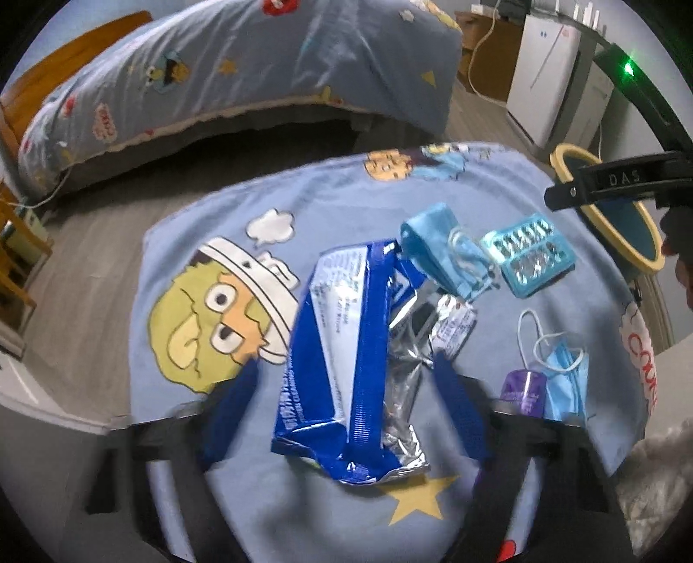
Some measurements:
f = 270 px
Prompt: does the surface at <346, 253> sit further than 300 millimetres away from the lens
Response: No.

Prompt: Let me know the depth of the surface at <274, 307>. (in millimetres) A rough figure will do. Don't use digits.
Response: One hundred ninety-eight millimetres.

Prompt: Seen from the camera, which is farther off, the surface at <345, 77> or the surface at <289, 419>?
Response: The surface at <345, 77>.

